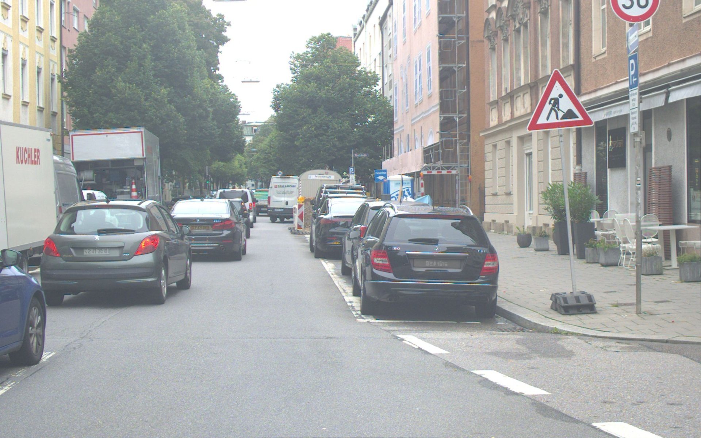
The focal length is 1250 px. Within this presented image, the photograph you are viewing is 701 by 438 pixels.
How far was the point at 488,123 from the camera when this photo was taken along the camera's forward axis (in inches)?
2006

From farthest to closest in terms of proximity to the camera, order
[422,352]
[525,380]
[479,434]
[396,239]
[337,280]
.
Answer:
1. [337,280]
2. [396,239]
3. [422,352]
4. [525,380]
5. [479,434]

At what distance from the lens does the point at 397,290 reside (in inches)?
612

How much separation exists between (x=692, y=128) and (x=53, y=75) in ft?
139

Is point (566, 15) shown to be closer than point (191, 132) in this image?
Yes

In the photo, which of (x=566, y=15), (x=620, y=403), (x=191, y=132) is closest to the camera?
(x=620, y=403)

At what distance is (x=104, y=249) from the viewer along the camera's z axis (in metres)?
17.0

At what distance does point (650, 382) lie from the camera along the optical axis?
10.3 metres

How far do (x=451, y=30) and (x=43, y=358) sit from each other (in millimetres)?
45678

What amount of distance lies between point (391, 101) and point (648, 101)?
51.5 meters

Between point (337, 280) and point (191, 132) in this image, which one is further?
point (191, 132)

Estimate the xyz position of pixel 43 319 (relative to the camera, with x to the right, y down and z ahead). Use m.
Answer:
(-2.76, 0.95, 11.33)

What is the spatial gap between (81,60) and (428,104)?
72.7 feet

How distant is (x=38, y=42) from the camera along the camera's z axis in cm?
5717

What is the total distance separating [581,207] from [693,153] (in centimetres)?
284

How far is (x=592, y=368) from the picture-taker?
11223 millimetres

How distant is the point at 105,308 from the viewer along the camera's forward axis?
17.1 m

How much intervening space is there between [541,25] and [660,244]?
54.7ft

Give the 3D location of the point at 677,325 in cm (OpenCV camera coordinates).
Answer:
(374, 124, 1420)

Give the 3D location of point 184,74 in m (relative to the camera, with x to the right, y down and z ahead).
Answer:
(-8.06, -6.84, 61.44)

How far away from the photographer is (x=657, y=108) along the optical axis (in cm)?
2587

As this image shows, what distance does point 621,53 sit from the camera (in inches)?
1168

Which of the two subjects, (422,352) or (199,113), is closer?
(422,352)
